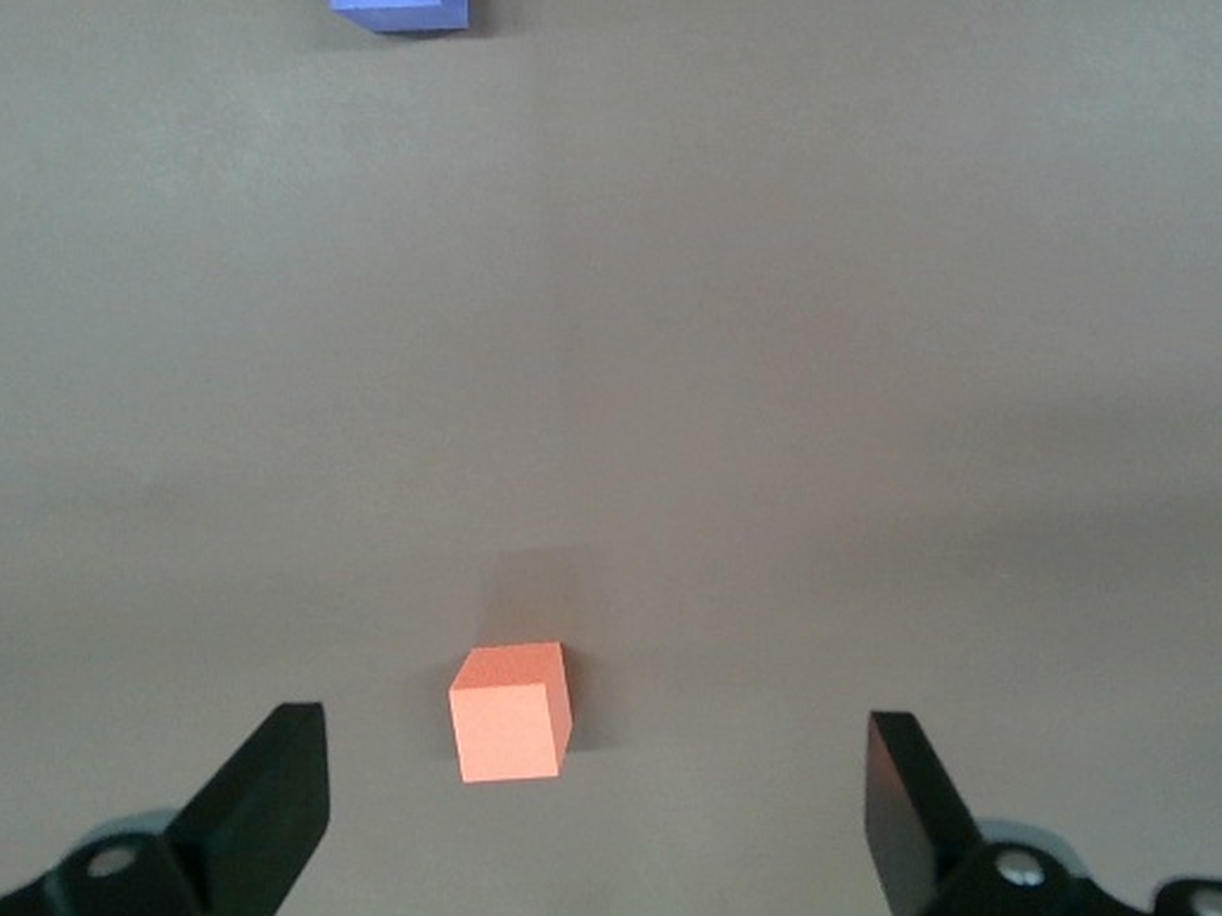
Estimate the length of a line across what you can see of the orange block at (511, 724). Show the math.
True size ≈ 8.2 cm
Edges: (506, 647), (516, 779)
Size in the image = √((516 − 506)² + (779 − 647)²) = 132 px
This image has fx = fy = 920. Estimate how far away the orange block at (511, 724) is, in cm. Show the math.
Distance = focal length × true size / size in the image = 920 × 8.2 / 132 = 57.2 cm
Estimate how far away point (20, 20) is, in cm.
54.6
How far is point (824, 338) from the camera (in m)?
0.569
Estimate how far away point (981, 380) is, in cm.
57.1
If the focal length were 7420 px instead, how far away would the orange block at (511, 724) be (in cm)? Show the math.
Distance = focal length × true size / size in the image = 7420 × 8.2 / 132 = 460.9 cm
